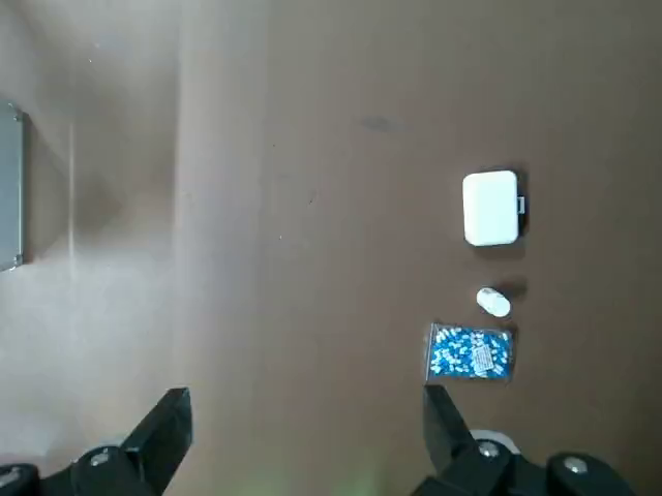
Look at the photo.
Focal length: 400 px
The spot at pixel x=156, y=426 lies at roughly 0.112 m from the camera.
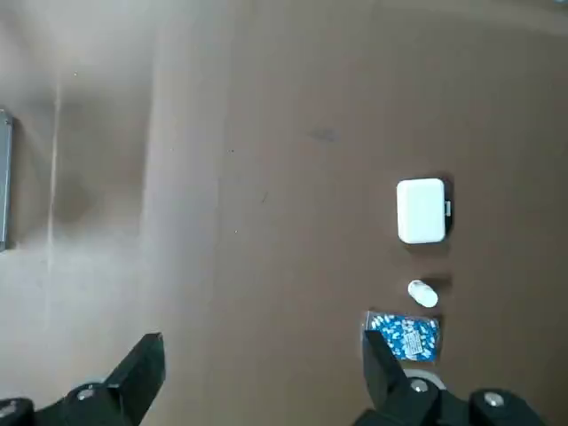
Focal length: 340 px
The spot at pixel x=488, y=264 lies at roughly 0.621 m from the camera.
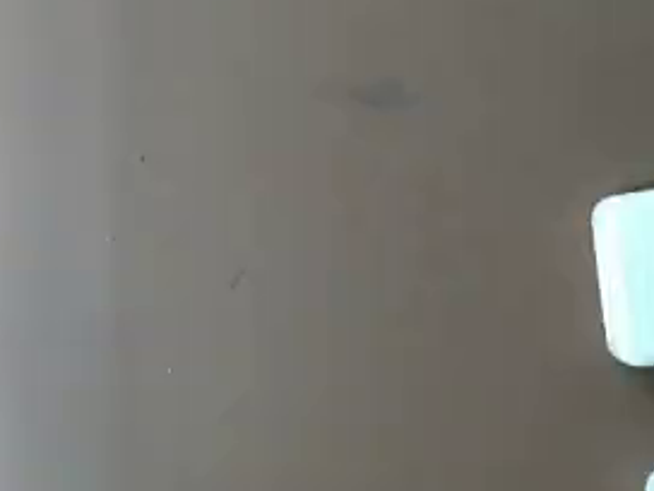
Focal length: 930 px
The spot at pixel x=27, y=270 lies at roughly 0.609 m from the camera.
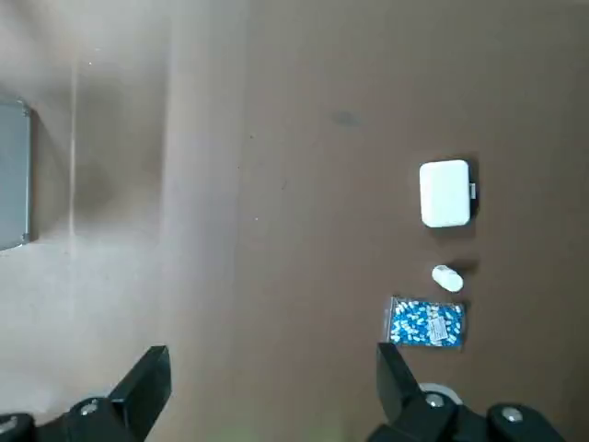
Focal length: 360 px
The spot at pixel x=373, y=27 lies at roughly 0.585 m from the camera.
